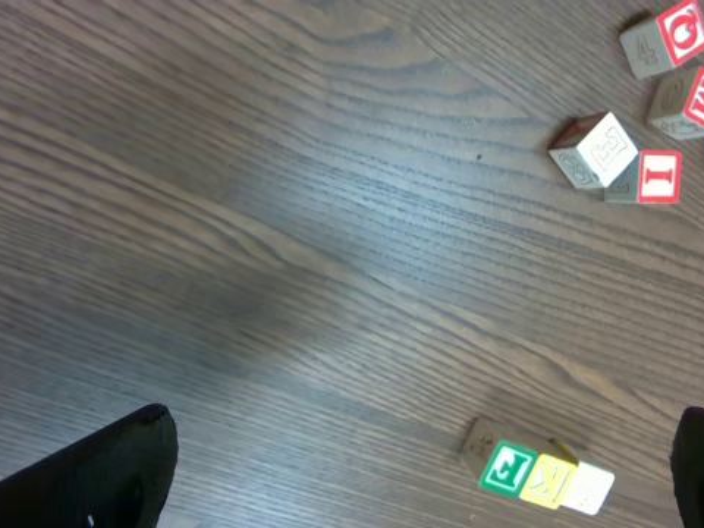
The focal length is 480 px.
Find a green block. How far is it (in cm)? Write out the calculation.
Pixel: (512, 459)
Opposite edges: (497, 492), (519, 446)
Span in the image = √((519 − 497)² + (492 − 446)²) = 51 px
Physical span ≈ 3.0 cm
Depth = focal length × physical span ÷ span in the image = 480 × 3.0 ÷ 51 = 28.2 cm
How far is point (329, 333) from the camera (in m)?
0.262
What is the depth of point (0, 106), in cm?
20.5
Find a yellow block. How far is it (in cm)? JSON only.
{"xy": [552, 474], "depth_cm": 28.1}
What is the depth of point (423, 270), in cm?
27.2
